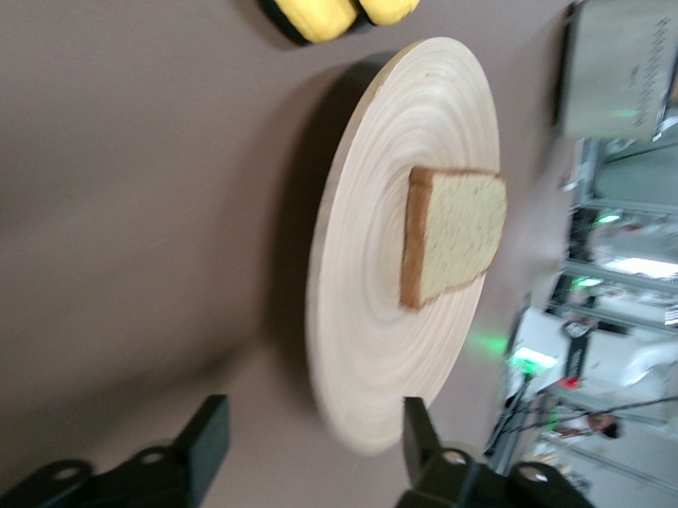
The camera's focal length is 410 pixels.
### What is the full left/right, up/down, forward/back move of the jaws toward the bread near column 456, row 217 (centimeters)?
Right: 9.9 centimetres, up: 8.0 centimetres, forward: 16.4 centimetres

